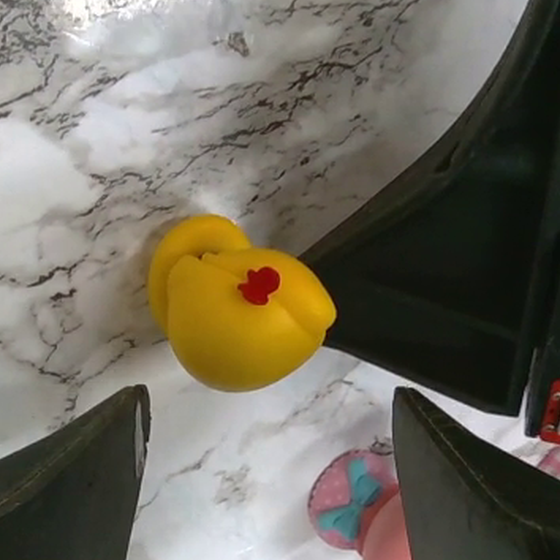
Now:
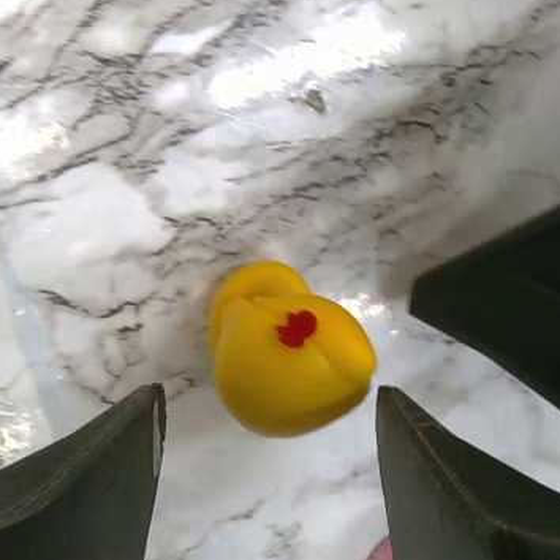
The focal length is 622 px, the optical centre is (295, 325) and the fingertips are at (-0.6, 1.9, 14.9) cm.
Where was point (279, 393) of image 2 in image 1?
[243, 351]
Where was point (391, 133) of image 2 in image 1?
[314, 76]
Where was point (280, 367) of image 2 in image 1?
[244, 326]
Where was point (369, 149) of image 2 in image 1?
[294, 93]
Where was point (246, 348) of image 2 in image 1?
[206, 309]
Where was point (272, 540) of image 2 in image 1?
[222, 485]
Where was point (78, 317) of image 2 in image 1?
[5, 287]
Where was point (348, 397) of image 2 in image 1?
[309, 349]
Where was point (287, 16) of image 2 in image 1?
out of view
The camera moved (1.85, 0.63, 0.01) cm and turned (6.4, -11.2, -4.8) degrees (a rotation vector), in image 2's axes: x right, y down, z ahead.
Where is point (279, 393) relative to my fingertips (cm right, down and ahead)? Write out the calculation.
Match in image 1: (243, 351)
Lens distortion: small
With the camera's turn undone = (243, 351) rotated by (-6.4, 11.2, 4.8) degrees = (360, 422)
Disparity in x = 360 − 279 = 81 px
Pixels from centre = 360 − 295 = 65 px
Depth = (focal length × move right − pixels from centre × move ahead) / disparity = (622 × 1.85 − 65 × 0.01) / 81 = (1150.7 − 0.65) / 81 = 1150.05 / 81 = 14.2 cm
Right of the camera = (x − centre x) × depth / focal length = (279 − 295) × 14.2 / 622 = -0.4 cm
Down from the camera = (y − centre y) × depth / focal length = (393 − 325) × 14.2 / 622 = 1.6 cm
From the fingertips = (right, down, depth) − fingertips = (-0.4, 1.6, 14.2) − (-0.6, 1.9, 14.9) = (0.2, -0.3, -0.7) cm
Between the fingers? yes
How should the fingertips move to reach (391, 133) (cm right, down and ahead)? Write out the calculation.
Match in image 1: (314, 76)
Lens distortion: small
With the camera's turn undone = (314, 76) rotated by (-6.4, 11.2, 4.8) degrees = (453, 155)
Disparity in x = 453 − 391 = 62 px
Pixels from centre = 453 − 295 = 158 px
Depth = (focal length × move right − pixels from centre × move ahead) / disparity = (622 × 1.85 − 158 × 0.01) / 62 = (1150.7 − 1.58) / 62 = 1149.12 / 62 = 18.5 cm
Right of the camera = (x − centre x) × depth / focal length = (391 − 295) × 18.5 / 622 = 2.9 cm
Down from the camera = (y − centre y) × depth / focal length = (133 − 325) × 18.5 / 622 = -5.7 cm
From the fingertips = (right, down, depth) − fingertips = (2.9, -5.7, 18.5) − (-0.6, 1.9, 14.9) = (3.5, -7.6, 3.6) cm
Between the fingers? no
